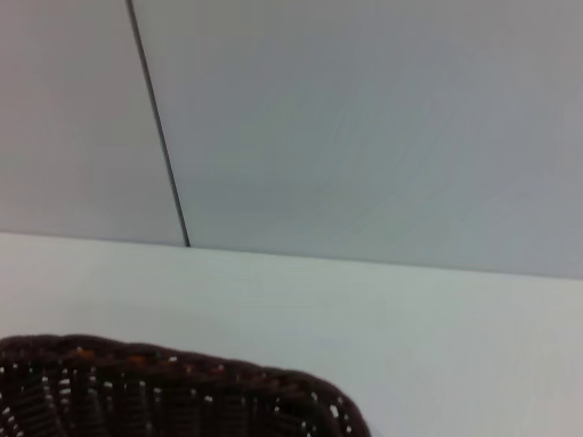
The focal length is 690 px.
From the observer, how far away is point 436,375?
1.377 ft

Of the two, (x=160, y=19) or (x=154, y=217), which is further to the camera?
(x=154, y=217)

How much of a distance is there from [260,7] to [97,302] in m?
0.233

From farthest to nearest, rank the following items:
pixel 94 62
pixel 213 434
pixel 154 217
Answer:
1. pixel 154 217
2. pixel 94 62
3. pixel 213 434

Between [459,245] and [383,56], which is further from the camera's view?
[459,245]

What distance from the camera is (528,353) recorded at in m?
0.429

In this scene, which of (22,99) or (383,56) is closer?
(383,56)

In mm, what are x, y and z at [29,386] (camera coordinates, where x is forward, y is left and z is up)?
(329, 122, -79)

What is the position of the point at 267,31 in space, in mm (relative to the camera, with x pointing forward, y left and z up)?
(368, 12, 98)

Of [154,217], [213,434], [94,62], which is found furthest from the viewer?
[154,217]

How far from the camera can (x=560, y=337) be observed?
1.432 feet

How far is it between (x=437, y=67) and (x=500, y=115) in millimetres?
49

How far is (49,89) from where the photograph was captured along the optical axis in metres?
0.430

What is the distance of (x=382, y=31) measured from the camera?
35.9 centimetres

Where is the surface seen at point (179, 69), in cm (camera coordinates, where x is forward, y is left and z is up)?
(39.9, 6.3, 8.5)

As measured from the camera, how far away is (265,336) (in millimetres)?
448

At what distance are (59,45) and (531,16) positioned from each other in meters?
0.257

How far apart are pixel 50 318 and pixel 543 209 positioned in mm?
328

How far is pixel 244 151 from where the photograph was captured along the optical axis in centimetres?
43.7

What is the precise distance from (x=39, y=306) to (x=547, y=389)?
33.2 cm

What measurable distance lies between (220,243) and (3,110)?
165 millimetres

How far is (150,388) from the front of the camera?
319 millimetres

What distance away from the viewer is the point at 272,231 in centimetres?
48.5
